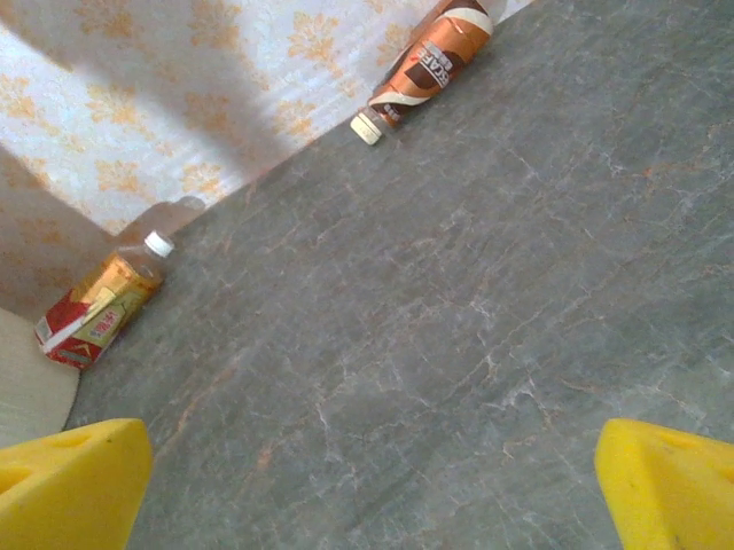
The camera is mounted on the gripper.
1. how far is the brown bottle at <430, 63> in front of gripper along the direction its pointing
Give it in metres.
About 0.403 metres, forward only.
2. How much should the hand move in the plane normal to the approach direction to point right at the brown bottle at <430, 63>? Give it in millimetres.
Move the gripper 56 millimetres to the right and 65 millimetres up.
